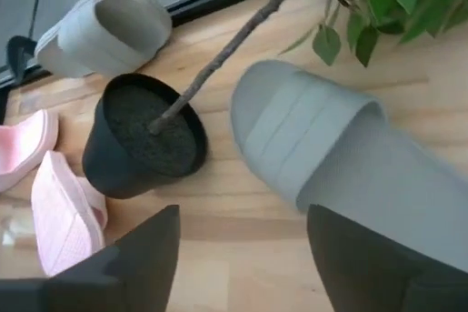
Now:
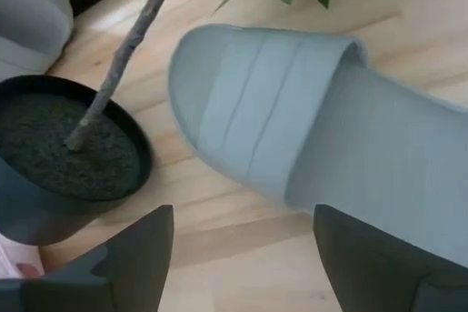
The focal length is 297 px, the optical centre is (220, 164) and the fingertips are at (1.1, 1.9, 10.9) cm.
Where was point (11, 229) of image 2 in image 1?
[97, 180]
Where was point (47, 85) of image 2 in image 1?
[147, 83]
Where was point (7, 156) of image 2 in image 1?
[113, 129]
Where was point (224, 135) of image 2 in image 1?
[264, 148]
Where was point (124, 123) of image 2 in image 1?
[191, 120]
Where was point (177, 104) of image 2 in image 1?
[235, 116]
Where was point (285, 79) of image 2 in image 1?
[316, 118]
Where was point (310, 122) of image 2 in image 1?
[327, 152]
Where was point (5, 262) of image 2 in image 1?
[85, 203]
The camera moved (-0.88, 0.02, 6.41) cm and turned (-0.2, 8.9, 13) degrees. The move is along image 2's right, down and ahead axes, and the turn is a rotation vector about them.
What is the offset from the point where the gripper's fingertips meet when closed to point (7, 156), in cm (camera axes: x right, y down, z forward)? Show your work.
In image 1: (113, 129)
Lens distortion: small
Without the rotation = (113, 129) rotated by (0.2, -8.9, -13) degrees = (52, 158)
Shift in x = 52 - 7 = 45 px
Pixels from centre = 52 - 220 = -168 px
Depth = (focal length × move right - pixels from centre × move ahead) / shift = (297 × (-0.88) - (-168) × 6.41) / 45 = (-261.36 - (-1076.88)) / 45 = 815.52 / 45 = 18.1 cm
Right of the camera = (x - centre x) × depth / focal length = (7 - 220) × 18.1 / 297 = -13.0 cm
Down from the camera = (y - centre y) × depth / focal length = (156 - 164) × 18.1 / 297 = -0.5 cm
From the fingertips = (right, down, depth) - fingertips = (-13.0, -0.5, 18.1) - (1.1, 1.9, 10.9) = (-14.1, -2.4, 7.2) cm
Would the fingertips close on that exact spot? no
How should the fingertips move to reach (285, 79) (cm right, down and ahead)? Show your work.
In image 1: (316, 118)
Lens distortion: small
Without the rotation = (316, 118) rotated by (0.2, -8.9, -13) degrees = (255, 104)
Shift in x = 255 - 285 = -30 px
Pixels from centre = 255 - 220 = 35 px
Depth = (focal length × move right - pixels from centre × move ahead) / shift = (297 × (-0.88) - 35 × 6.41) / (-30) = (-261.36 - 224.35) / (-30) = -485.71 / (-30) = 16.2 cm
Right of the camera = (x - centre x) × depth / focal length = (285 - 220) × 16.2 / 297 = 3.5 cm
Down from the camera = (y - centre y) × depth / focal length = (79 - 164) × 16.2 / 297 = -4.6 cm
From the fingertips = (right, down, depth) - fingertips = (3.5, -4.6, 16.2) - (1.1, 1.9, 10.9) = (2.4, -6.5, 5.3) cm
Would the fingertips close on that exact spot? no
